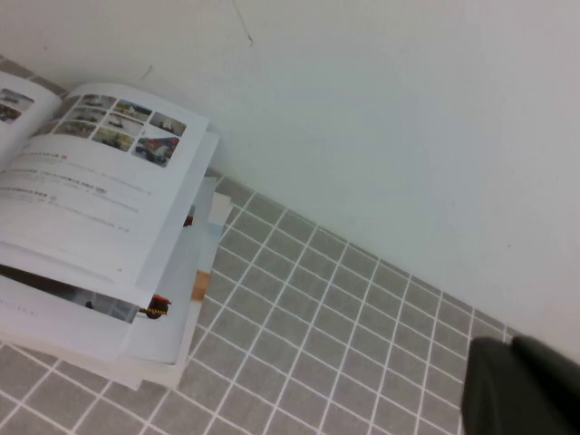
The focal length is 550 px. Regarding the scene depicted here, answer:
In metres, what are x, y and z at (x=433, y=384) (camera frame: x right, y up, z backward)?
(0.163, -0.174, -0.619)

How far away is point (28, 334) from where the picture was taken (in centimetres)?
48.0

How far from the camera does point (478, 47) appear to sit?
0.52 m

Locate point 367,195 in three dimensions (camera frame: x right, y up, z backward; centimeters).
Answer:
(9.6, 4.2, -66.8)

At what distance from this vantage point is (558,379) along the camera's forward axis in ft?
0.31

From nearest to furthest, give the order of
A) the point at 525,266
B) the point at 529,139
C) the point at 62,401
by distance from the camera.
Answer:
1. the point at 62,401
2. the point at 529,139
3. the point at 525,266

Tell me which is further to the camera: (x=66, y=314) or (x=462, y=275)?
(x=462, y=275)

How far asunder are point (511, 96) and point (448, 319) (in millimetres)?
291

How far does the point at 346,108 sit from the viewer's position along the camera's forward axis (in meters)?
0.60

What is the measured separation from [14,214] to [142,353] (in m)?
0.18

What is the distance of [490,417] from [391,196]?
22.42 inches

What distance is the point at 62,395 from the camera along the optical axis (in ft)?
1.52

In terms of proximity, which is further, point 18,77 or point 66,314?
point 18,77

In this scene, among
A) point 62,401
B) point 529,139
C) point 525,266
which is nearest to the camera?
point 62,401

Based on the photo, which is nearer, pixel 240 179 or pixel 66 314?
pixel 66 314

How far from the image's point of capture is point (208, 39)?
61.1 centimetres

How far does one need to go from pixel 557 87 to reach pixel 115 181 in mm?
442

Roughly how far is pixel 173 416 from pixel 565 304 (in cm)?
48.6

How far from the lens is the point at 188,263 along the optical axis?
0.60 m

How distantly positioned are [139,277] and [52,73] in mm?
358

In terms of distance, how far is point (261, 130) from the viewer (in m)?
0.66

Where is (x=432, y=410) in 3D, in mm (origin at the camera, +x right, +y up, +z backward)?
(155, -195, -594)

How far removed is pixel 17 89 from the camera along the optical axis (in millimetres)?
660
